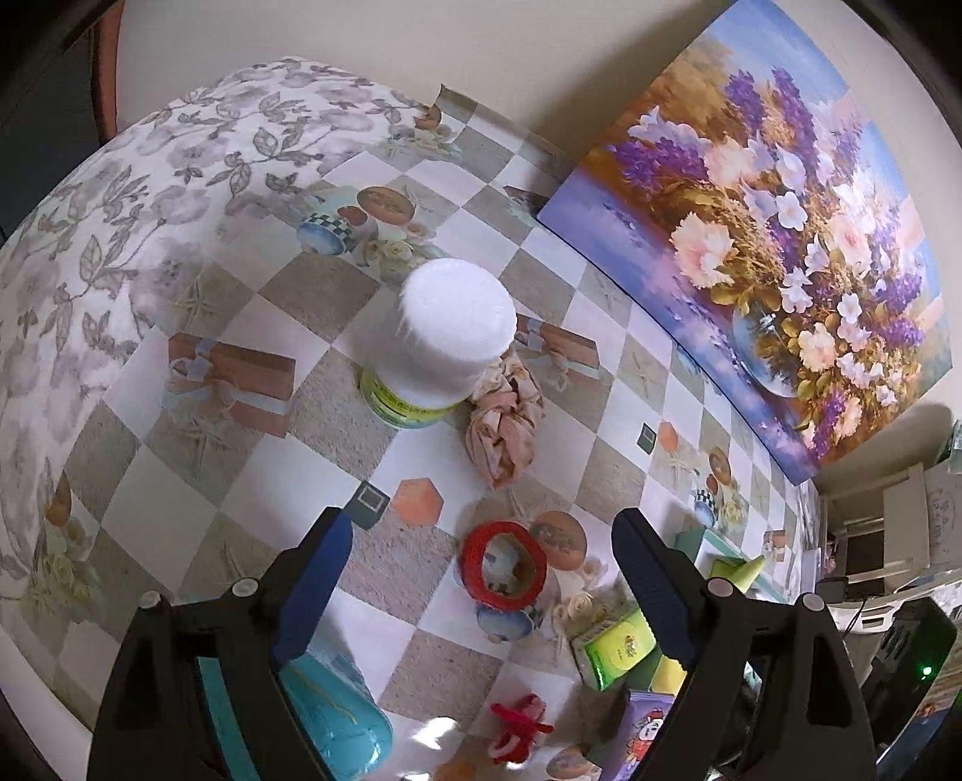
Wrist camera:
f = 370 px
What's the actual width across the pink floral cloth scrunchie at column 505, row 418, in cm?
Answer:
Approximately 4.4 centimeters.
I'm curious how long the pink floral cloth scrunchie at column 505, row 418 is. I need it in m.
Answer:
Probably 0.086 meters.
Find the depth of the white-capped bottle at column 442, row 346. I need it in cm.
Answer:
Maybe 13.2 centimeters.
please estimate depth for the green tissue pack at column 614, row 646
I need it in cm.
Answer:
Looks like 20.7 centimeters.
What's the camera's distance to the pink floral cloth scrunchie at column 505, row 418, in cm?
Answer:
About 22.5 centimeters.
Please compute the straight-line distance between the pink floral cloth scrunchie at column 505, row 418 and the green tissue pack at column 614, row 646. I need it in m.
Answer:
That's roughly 0.179 meters.
